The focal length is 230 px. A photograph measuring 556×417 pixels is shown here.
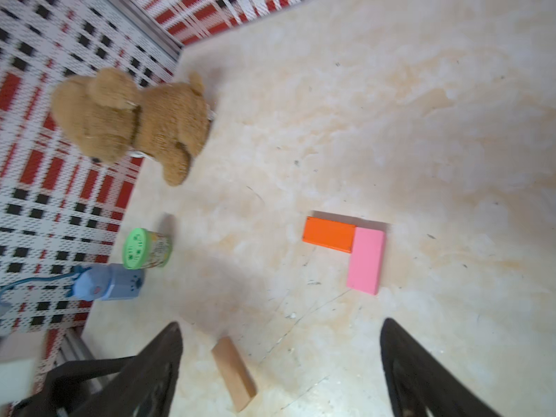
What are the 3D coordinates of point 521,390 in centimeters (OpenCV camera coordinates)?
(18.2, 12.7, 17.8)

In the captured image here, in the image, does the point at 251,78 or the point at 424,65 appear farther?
the point at 251,78

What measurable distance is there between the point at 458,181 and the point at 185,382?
42.3 cm

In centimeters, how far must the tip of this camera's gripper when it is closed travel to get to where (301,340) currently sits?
20.0

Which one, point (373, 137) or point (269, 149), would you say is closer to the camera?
point (373, 137)

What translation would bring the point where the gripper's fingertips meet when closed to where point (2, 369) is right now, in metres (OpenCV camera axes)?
(-0.167, 0.042, 0.045)

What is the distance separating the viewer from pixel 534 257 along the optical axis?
19.0 cm

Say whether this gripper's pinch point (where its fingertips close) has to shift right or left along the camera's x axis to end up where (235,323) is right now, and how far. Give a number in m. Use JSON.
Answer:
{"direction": "left", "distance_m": 0.058}

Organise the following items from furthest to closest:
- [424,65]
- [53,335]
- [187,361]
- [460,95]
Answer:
[53,335] > [187,361] > [424,65] > [460,95]

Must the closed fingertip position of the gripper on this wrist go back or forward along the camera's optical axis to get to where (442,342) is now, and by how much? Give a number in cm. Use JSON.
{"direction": "forward", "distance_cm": 11.1}

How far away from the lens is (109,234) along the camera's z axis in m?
0.62

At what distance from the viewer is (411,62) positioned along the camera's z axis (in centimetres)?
28.2

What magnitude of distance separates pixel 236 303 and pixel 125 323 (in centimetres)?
27.9

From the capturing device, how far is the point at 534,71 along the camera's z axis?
219 millimetres

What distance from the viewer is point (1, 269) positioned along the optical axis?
1.544ft

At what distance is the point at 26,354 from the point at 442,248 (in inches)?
13.01

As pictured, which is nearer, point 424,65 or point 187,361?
point 424,65

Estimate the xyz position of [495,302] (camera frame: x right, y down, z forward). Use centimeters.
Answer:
(18.0, 7.3, 19.6)

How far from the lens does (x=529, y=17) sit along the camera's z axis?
231mm

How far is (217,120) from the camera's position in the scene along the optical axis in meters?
0.46

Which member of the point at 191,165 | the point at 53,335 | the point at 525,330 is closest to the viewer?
the point at 525,330

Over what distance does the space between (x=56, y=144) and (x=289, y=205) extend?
54.6cm

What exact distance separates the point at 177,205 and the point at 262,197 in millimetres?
206

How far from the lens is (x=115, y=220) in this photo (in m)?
0.62

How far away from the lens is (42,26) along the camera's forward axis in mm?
453

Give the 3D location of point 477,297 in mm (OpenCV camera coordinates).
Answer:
(171, 71, 202)

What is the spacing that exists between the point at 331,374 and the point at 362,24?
1.386 feet
